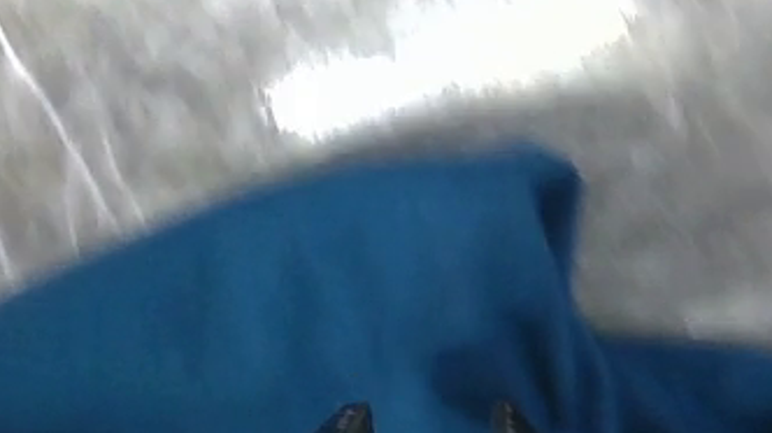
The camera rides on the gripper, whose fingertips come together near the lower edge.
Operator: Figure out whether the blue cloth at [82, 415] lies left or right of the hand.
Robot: left
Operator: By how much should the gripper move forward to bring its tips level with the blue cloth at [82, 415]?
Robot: ~3.5 centimetres
